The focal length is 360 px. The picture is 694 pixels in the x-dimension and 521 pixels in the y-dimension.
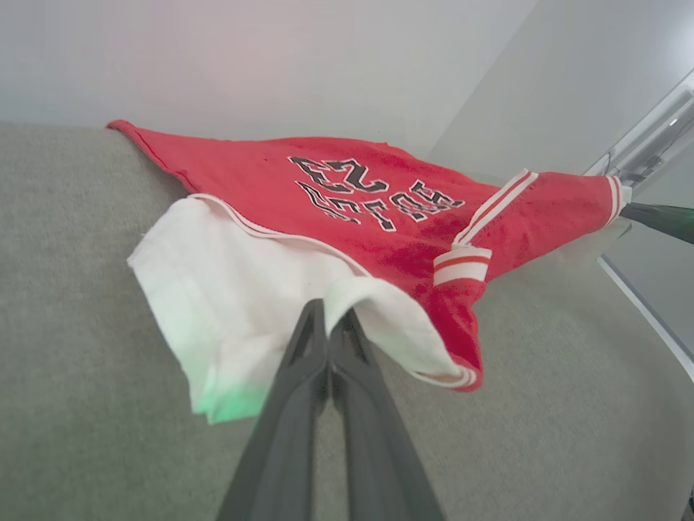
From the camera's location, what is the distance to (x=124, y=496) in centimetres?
14.5

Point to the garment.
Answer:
(392, 239)

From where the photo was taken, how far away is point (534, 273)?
443 mm

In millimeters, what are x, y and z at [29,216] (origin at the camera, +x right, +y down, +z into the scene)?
(-200, -27, 209)

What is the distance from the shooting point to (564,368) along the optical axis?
0.344 metres

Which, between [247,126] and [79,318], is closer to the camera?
[79,318]

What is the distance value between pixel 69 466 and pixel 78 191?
18.0cm

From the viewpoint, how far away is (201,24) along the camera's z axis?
35.3 cm

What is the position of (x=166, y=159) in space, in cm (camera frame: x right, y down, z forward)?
(-14.9, -8.3, 28.4)

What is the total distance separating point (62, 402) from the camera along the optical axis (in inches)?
6.13

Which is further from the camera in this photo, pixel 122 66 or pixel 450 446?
pixel 122 66

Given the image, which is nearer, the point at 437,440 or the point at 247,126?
the point at 437,440

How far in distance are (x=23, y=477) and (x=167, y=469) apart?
0.055 meters

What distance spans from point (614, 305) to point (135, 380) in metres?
0.560

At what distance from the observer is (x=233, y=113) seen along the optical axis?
44.8 centimetres

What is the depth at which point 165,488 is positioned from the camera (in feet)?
0.503

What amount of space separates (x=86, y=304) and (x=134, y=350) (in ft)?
0.130

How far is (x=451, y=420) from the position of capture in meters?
0.246
